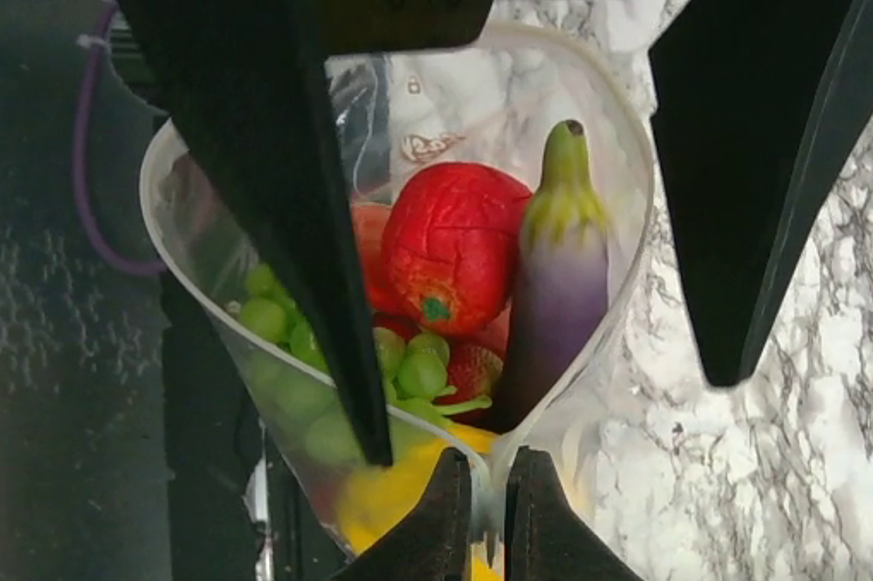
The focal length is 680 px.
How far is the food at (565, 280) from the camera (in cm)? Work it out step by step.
True size ≈ 3.3 cm
Endpoints: (518, 273), (606, 287)
Size in pixels = √((606 − 518)² + (287 − 273)²) = 89 px
Distance = focal length × true size / size in pixels = 680 × 3.3 / 89 = 25.2 cm
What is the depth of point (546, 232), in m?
0.24
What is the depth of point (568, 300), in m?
0.25
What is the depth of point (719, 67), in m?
0.12
